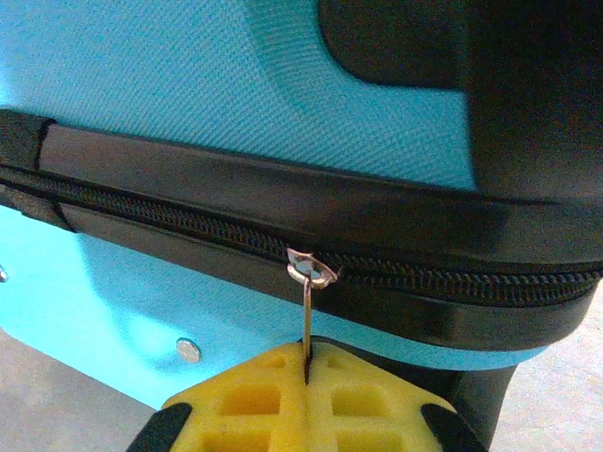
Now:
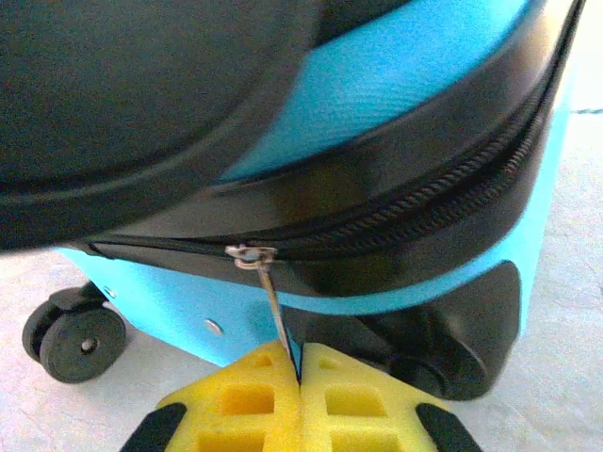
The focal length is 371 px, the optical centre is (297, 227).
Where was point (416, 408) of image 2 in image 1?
on the gripper
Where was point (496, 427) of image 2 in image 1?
out of view
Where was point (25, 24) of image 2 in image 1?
out of view
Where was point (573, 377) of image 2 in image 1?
out of view
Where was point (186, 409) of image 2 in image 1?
on the gripper
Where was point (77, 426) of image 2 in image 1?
out of view
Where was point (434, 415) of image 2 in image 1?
on the gripper
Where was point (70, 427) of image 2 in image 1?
out of view
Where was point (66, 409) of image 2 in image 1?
out of view
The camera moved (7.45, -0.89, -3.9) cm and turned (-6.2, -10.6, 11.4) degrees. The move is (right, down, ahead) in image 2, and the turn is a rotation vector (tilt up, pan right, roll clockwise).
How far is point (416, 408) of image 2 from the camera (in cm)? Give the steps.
Same point in image 1: it moves with the camera, so can't triangulate
Depth ≈ 6.2 cm
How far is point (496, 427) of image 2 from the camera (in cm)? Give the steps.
Same point in image 1: out of view, so can't triangulate
Depth ≈ 19.6 cm
